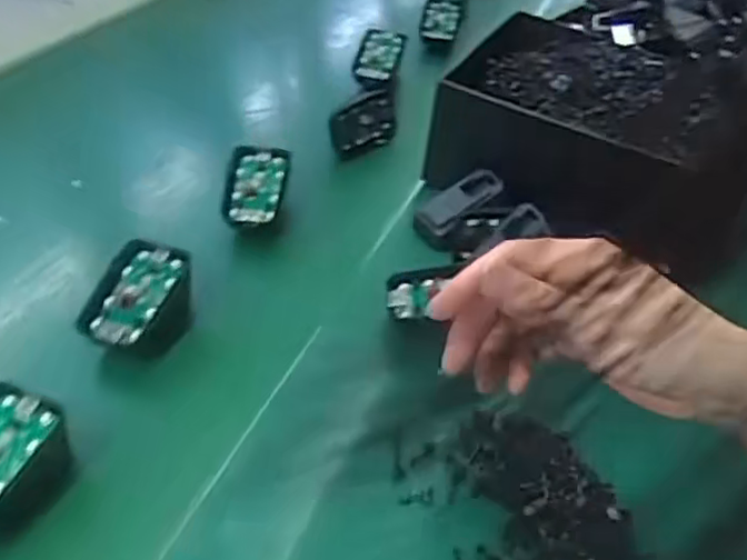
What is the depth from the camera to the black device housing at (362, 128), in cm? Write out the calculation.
Edge pixels: (329, 135), (396, 109)
Real size across the view ≈ 6.1 cm
Size in pixels = √((396 − 329)² + (135 − 109)²) = 72 px
Focal length ≈ 710 px
Depth = focal length × real size ÷ size in pixels = 710 × 6.1 ÷ 72 = 60.2 cm
